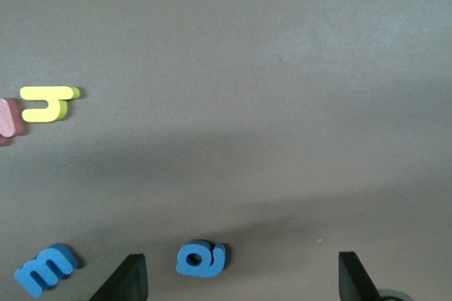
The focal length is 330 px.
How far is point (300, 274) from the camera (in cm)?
23.9
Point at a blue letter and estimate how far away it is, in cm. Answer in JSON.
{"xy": [196, 260], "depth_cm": 23.4}
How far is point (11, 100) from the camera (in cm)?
21.3
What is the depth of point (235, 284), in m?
0.238
